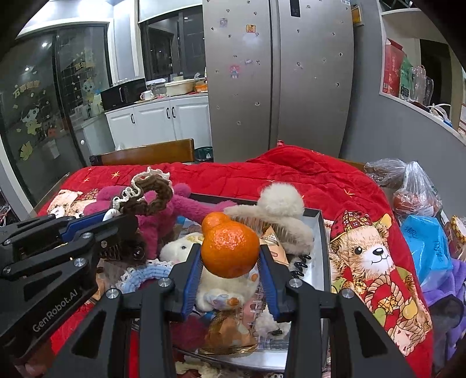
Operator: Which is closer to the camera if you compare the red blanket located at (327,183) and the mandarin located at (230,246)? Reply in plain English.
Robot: The mandarin sits closer.
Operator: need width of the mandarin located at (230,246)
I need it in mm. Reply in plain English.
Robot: My estimate is 35 millimeters.
